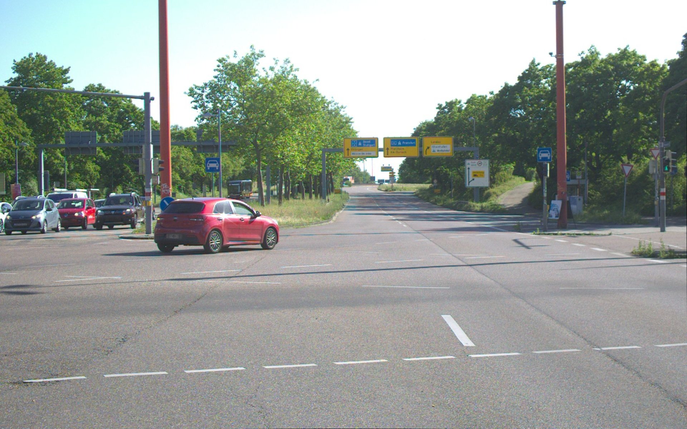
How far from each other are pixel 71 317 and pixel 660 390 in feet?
26.1

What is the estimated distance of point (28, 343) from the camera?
12.7 meters

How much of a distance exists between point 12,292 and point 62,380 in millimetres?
9027

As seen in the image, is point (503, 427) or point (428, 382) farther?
point (428, 382)

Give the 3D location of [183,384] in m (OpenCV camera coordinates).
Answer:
(-1.31, 1.43, 10.12)

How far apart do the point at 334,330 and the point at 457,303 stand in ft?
13.0

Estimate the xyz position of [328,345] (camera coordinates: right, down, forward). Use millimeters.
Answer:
(-134, 1388, 12601)

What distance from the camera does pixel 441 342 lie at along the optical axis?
13.0 metres

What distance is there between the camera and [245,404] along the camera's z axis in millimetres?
9166

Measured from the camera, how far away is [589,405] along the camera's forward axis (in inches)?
361

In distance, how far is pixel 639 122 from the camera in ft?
241

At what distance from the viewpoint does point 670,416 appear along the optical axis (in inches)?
344

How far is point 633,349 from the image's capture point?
12.5 meters

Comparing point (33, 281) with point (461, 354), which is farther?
point (33, 281)

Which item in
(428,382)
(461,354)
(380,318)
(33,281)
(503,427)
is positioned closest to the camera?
(503,427)

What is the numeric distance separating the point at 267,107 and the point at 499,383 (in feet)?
231

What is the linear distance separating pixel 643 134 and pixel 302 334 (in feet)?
213

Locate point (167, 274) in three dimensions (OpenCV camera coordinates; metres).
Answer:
(-3.26, 1.20, 23.10)

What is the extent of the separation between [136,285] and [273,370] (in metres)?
9.73

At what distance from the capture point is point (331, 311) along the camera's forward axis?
1624 cm

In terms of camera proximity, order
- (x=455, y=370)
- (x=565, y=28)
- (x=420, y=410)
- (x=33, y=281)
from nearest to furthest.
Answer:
1. (x=420, y=410)
2. (x=455, y=370)
3. (x=33, y=281)
4. (x=565, y=28)

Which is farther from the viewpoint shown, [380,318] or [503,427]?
[380,318]

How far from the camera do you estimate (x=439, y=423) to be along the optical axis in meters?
8.41
